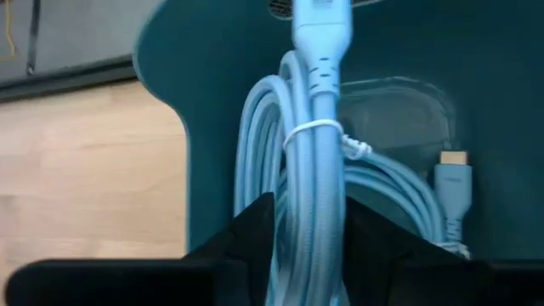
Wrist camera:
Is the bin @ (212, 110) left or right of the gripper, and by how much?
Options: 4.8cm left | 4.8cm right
4.8cm left
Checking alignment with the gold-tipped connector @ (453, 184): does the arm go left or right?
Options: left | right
right
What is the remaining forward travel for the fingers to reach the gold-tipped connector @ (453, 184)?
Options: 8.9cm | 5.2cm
5.2cm
